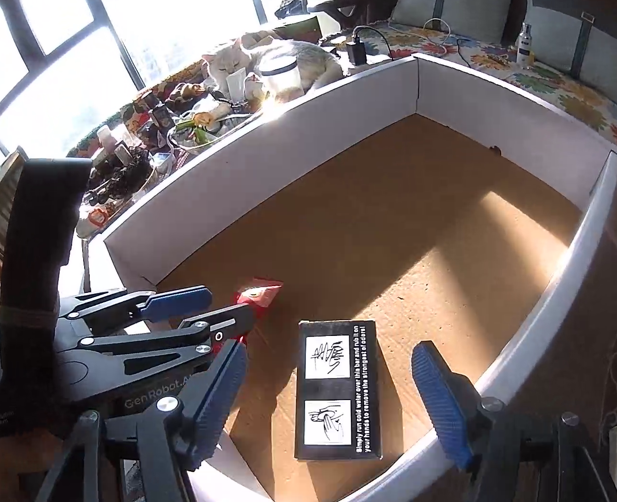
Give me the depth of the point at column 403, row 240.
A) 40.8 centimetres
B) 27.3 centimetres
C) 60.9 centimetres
B
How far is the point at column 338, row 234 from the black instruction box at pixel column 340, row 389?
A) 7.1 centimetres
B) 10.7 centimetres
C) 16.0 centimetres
C
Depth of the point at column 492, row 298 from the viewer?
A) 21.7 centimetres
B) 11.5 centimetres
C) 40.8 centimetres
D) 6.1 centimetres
A
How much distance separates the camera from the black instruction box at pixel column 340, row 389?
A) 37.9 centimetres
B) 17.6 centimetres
B
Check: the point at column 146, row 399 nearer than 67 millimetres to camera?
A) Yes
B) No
B
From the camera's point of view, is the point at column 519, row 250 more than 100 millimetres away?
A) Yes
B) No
A
